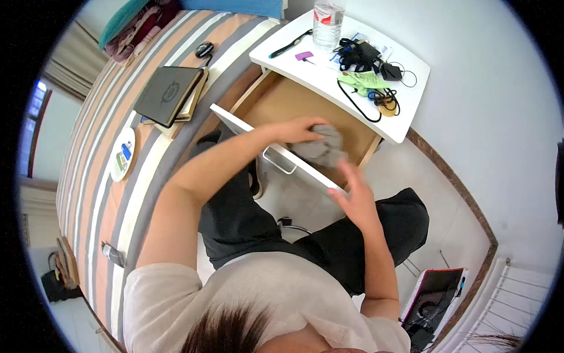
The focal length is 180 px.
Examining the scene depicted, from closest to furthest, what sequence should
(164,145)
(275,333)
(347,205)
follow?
(275,333)
(347,205)
(164,145)

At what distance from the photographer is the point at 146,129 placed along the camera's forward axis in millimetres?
446

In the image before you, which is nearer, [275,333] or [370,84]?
[275,333]

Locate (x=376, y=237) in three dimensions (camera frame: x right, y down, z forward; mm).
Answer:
(168, 112, 331)

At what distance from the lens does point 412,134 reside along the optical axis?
80.2cm

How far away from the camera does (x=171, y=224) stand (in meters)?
0.223

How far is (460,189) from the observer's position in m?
0.771

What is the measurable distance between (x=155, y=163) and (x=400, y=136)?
691 mm

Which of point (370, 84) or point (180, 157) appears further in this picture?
point (180, 157)

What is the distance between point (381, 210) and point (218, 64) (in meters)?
0.640

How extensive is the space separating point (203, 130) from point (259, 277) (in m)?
0.456

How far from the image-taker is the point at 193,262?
227 mm

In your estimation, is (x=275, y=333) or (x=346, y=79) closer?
(x=275, y=333)

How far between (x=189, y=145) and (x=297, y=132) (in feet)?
1.124

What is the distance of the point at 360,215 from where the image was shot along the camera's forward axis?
33.5cm

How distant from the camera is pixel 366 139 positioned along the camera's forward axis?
51.2cm

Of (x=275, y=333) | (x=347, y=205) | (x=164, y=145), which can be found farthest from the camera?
(x=164, y=145)

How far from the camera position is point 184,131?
1.444 feet

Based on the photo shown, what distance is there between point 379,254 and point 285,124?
32.9 centimetres

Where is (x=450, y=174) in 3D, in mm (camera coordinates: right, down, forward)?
(912, -48, 756)

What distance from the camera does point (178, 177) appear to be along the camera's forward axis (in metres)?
0.252

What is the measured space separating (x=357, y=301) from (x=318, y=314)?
263 millimetres

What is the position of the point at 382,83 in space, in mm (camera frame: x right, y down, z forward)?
(226, -257, 371)
